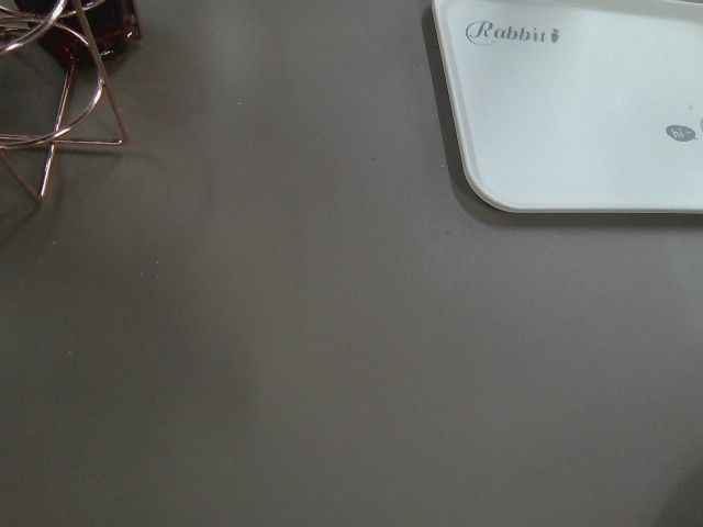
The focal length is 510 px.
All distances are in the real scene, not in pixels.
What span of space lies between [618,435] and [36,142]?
39.8cm

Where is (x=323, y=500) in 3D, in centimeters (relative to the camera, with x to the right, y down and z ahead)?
(-1.5, 12.4, 27.0)

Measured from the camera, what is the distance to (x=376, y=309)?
31.6 cm

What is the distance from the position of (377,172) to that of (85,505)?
257 mm

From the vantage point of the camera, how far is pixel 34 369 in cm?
26.9

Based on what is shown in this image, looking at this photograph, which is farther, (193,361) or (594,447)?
(594,447)

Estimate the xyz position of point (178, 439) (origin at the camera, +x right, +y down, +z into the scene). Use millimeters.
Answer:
(-91, 91, 269)

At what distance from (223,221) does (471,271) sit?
0.536 ft

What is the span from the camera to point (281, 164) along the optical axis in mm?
343

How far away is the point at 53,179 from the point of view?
0.31 metres

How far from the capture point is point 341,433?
28.4cm

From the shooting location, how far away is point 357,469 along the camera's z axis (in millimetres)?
279

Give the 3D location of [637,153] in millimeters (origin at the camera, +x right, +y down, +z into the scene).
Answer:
(225, -89, 402)

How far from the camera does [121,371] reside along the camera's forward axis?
277 millimetres

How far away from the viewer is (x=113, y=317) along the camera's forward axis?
0.29 metres

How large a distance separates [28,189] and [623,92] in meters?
0.45

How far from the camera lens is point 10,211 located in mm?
298

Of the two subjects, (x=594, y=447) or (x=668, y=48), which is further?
(x=668, y=48)

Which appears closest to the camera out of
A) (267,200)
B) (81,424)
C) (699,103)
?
(81,424)

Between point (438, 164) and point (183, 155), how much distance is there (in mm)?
174

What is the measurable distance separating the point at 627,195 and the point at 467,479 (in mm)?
242

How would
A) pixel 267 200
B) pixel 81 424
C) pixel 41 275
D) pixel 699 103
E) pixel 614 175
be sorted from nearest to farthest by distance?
pixel 81 424 → pixel 41 275 → pixel 267 200 → pixel 614 175 → pixel 699 103

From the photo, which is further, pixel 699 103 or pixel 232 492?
pixel 699 103
